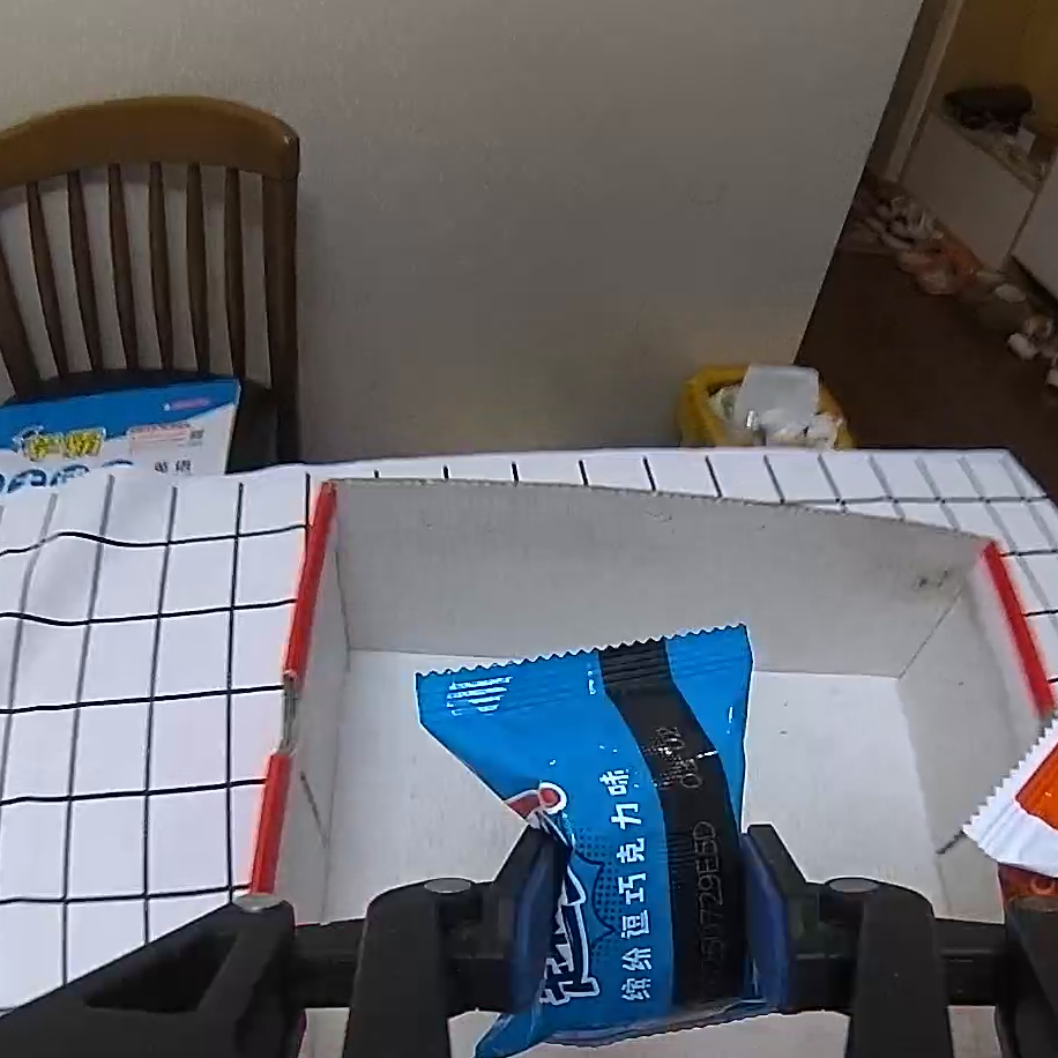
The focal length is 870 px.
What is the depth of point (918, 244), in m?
2.39
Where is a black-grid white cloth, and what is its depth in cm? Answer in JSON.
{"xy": [7, 721], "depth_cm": 31.6}
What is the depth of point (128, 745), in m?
0.33
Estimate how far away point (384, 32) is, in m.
0.74
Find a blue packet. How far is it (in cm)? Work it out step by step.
Pixel: (616, 746)
Edges: (580, 651), (639, 1034)
Apparent size = sqrt((639 - 580)^2 + (1034 - 651)^2) = 388 px
Physical size: about 6.8 cm
Depth = focal length * physical size / apparent size = 870 * 6.8 / 388 = 15.2 cm
